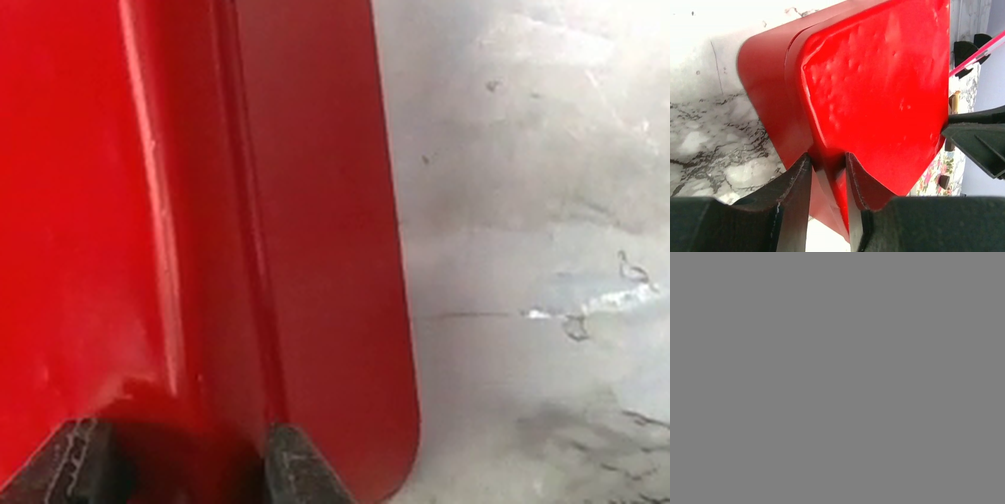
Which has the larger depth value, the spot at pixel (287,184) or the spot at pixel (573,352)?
the spot at pixel (573,352)
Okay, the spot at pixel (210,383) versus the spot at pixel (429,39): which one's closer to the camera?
the spot at pixel (210,383)
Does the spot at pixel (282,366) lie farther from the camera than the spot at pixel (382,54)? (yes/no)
no
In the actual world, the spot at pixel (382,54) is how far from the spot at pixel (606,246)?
5.6 centimeters
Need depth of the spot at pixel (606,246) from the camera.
18.5 centimeters
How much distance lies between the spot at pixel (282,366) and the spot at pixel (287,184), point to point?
2.8 centimeters
